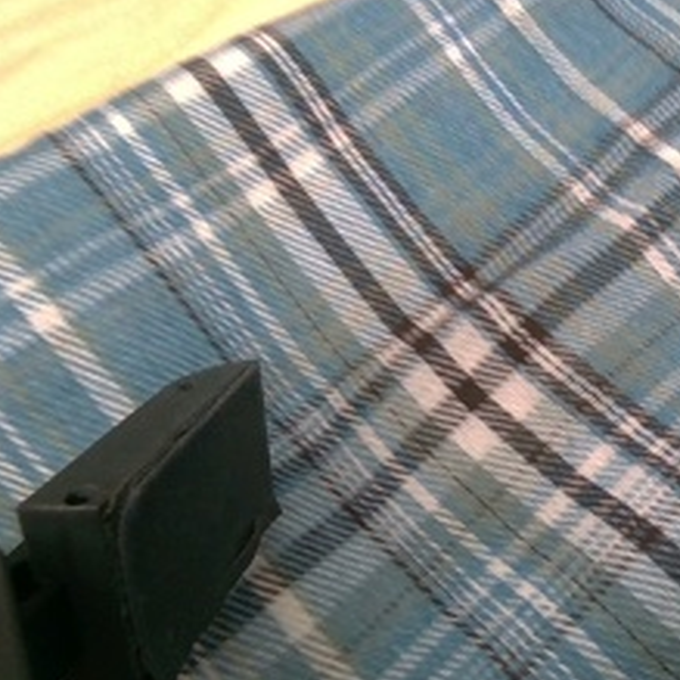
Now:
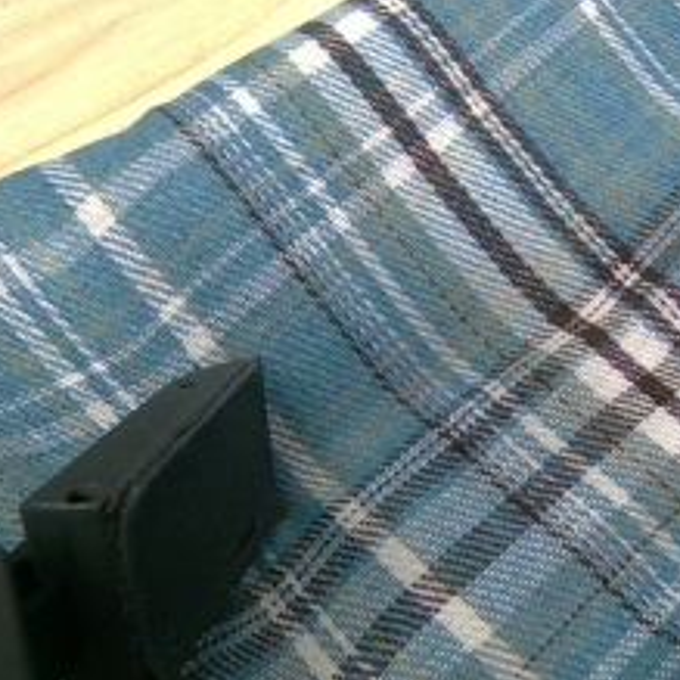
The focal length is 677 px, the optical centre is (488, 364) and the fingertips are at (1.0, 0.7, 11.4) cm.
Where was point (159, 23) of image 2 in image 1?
[80, 51]
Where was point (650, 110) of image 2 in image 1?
[506, 145]
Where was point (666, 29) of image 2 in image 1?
[526, 73]
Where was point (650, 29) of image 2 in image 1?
[511, 73]
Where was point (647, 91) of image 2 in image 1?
[505, 128]
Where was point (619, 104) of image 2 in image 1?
[476, 138]
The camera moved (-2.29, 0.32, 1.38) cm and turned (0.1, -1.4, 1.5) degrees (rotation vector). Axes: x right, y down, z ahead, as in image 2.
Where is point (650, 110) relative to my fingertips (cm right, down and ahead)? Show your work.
Same point in image 1: (506, 145)
Lens distortion: small
Corrected for the turn = (506, 145) rotated by (-0.1, 1.4, -1.5) degrees = (517, 146)
Parallax in x = 517 - 650 = -133 px
Pixels from centre = 517 - 488 = 29 px
Depth = (focal length * move right - pixels from centre * move ahead) / parallax = (677 * (-2.29) - 29 * 1.38) / (-133) = (-1550.33 - 40.02) / (-133) = -1590.35 / (-133) = 12.0 cm
Right of the camera = (x - centre x) * depth / focal length = (650 - 488) * 12.0 / 677 = 2.9 cm
Down from the camera = (y - centre y) * depth / focal length = (110 - 364) * 12.0 / 677 = -4.5 cm
Offset = (right, down, depth) - fingertips = (2.9, -4.5, 12.0) - (1.0, 0.7, 11.4) = (1.9, -5.2, 0.6) cm
Between the fingers? no
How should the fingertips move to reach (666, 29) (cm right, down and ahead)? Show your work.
Same point in image 1: (526, 73)
Lens distortion: small
Corrected for the turn = (526, 73) rotated by (-0.1, 1.4, -1.5) degrees = (535, 73)
Parallax in x = 535 - 666 = -131 px
Pixels from centre = 535 - 488 = 47 px
Depth = (focal length * move right - pixels from centre * move ahead) / parallax = (677 * (-2.29) - 47 * 1.38) / (-131) = (-1550.33 - 64.86) / (-131) = -1615.19 / (-131) = 12.3 cm
Right of the camera = (x - centre x) * depth / focal length = (666 - 488) * 12.3 / 677 = 3.2 cm
Down from the camera = (y - centre y) * depth / focal length = (29 - 364) * 12.3 / 677 = -6.1 cm
Offset = (right, down, depth) - fingertips = (3.2, -6.1, 12.3) - (1.0, 0.7, 11.4) = (2.2, -6.8, 0.9) cm
Between the fingers? no
